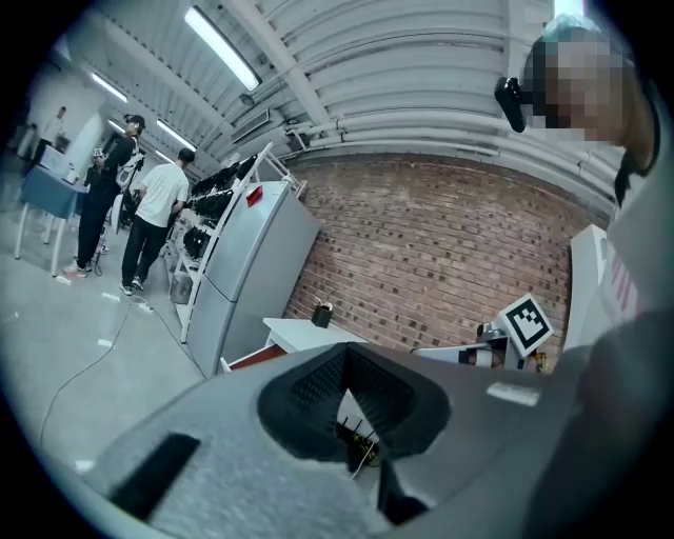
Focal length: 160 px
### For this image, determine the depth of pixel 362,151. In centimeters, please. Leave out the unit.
163.6

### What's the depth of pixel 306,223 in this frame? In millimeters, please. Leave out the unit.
1260

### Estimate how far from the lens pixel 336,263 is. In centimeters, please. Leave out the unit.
132.3

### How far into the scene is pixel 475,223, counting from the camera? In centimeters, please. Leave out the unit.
94.6

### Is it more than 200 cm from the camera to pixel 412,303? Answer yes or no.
No.

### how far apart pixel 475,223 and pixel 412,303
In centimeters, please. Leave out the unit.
76.6

